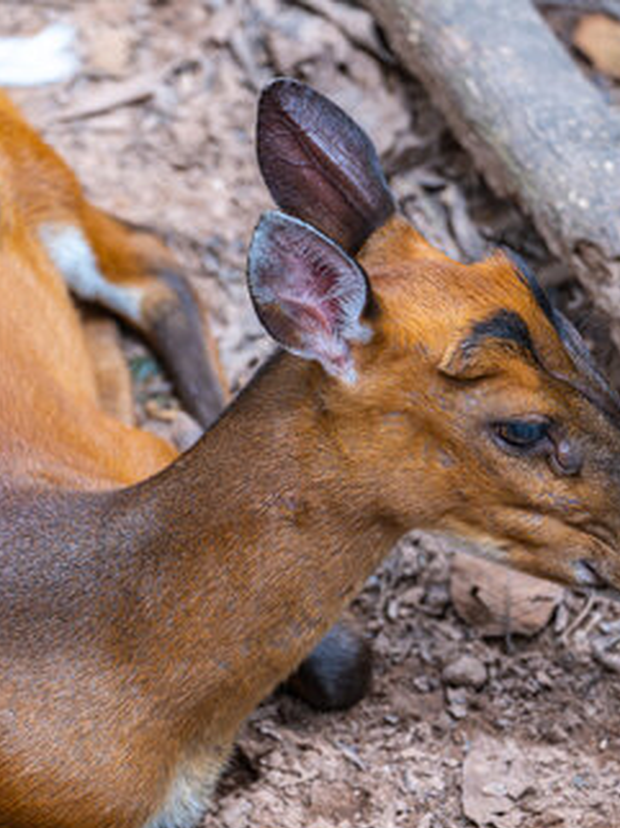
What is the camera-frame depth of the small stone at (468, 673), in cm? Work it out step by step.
Edges: (441, 673), (488, 673)
Physical span parallel to the image plane ≈ 13.3 cm
Apparent span = 488 - 441 = 47 px
Focal length ≈ 1630 px
Distance from the camera = focal length × physical span / apparent span = 1630 × 13.3 / 47 = 461.3 cm
